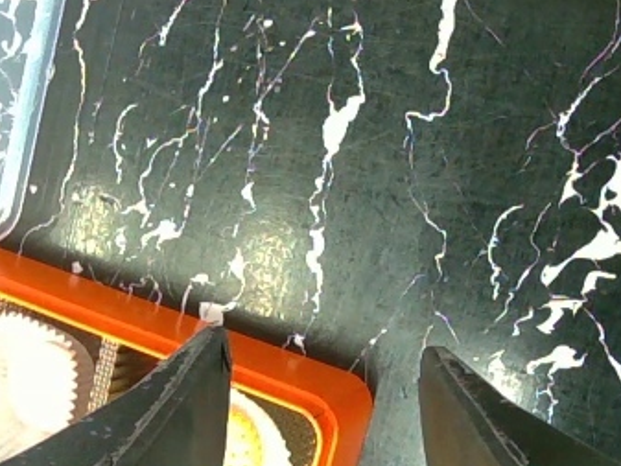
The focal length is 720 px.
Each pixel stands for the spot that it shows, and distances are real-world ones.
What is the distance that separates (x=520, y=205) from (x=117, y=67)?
0.206 metres

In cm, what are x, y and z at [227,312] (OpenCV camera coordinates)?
(-3.9, 3.7, 34.0)

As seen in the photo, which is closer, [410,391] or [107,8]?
[410,391]

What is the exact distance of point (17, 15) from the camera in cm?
38.2

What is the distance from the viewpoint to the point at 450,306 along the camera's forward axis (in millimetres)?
304

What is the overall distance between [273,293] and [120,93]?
12.7 cm

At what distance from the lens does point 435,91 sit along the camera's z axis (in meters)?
0.307

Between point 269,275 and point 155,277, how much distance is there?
0.199ft

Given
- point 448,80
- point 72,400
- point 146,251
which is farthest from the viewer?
point 146,251

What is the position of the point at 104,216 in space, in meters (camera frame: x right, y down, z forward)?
(-0.103, -0.008, 0.364)

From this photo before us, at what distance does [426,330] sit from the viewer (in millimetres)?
307

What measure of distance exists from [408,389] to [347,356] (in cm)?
3.1

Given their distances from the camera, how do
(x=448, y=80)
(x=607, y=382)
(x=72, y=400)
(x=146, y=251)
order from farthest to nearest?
1. (x=146, y=251)
2. (x=72, y=400)
3. (x=448, y=80)
4. (x=607, y=382)

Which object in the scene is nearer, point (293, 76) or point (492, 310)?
point (492, 310)

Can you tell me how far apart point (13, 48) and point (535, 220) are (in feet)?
0.913

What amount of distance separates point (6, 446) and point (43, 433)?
0.024m

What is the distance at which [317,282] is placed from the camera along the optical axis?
0.325 metres

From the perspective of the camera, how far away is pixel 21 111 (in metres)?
0.379

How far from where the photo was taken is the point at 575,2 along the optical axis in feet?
0.944

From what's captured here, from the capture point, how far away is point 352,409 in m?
0.289

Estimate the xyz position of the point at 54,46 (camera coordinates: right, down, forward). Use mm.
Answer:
(-131, -95, 374)

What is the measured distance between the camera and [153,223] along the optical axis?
0.354m

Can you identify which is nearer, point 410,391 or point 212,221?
point 410,391
